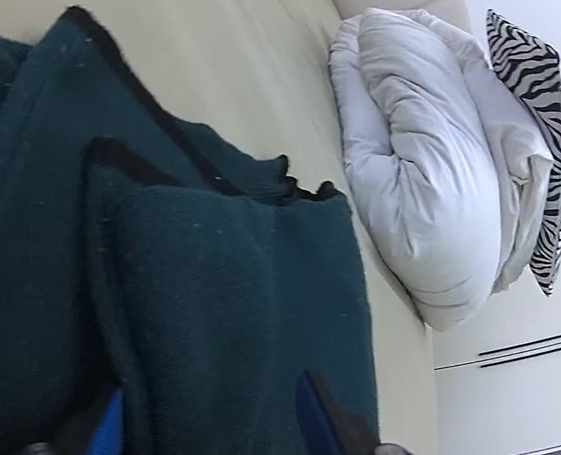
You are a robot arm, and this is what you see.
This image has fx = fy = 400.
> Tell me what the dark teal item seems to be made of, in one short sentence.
It seems to be made of a soft, fleecy fabric.
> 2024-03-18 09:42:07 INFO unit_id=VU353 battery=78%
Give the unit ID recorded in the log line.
VU353
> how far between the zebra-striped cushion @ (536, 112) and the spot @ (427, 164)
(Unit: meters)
Best guess: 0.258 m.
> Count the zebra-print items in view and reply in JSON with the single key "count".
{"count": 1}
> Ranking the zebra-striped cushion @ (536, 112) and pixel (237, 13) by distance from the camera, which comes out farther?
The zebra-striped cushion @ (536, 112) is more distant.
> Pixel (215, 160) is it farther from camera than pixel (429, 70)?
no
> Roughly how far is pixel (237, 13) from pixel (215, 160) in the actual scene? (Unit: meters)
0.256 m
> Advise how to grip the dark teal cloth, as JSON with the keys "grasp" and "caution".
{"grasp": "pinch a folded edge between the fingers and lift slowly", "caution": "avoid pinching the surface underneath along with the cloth"}
